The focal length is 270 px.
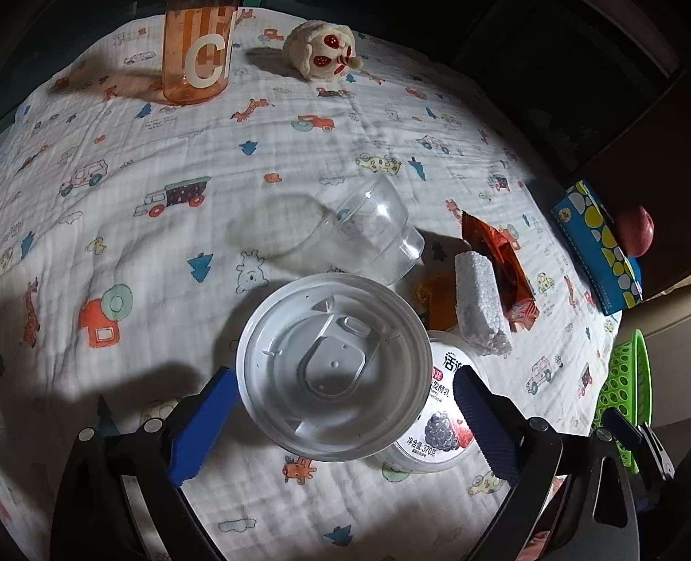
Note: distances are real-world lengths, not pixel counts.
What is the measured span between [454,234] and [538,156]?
1.685 ft

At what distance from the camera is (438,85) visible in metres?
0.43

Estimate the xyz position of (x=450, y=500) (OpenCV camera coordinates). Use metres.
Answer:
(0.073, 0.148, 0.130)

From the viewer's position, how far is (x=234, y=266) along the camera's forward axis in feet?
0.50

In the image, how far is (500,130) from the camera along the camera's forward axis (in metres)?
0.44

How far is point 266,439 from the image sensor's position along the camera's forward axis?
0.12 metres

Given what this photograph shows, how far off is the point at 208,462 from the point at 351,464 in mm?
77

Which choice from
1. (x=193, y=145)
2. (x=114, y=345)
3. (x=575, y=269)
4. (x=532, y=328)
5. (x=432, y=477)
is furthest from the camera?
(x=575, y=269)

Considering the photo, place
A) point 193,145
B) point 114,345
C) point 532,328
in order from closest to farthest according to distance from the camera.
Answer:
point 114,345, point 193,145, point 532,328

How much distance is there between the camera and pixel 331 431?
0.11 m

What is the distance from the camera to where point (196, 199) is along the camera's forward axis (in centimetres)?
16.2

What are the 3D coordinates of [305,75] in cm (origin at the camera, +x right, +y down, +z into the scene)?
(-4.8, -25.2, 26.2)

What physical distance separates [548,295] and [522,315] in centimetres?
13.4

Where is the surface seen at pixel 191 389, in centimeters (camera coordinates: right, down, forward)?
(-8.0, 5.6, 11.7)

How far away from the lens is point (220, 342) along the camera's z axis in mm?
133

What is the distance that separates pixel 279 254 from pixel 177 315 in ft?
0.24

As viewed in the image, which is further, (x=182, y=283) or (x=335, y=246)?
(x=335, y=246)

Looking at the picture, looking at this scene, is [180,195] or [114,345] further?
[180,195]

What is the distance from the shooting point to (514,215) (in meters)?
0.29

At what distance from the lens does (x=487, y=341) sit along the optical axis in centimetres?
14.8

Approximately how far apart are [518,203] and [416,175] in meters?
0.18

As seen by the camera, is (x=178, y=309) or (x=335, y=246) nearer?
(x=178, y=309)

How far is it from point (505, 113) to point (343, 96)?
1.870 feet
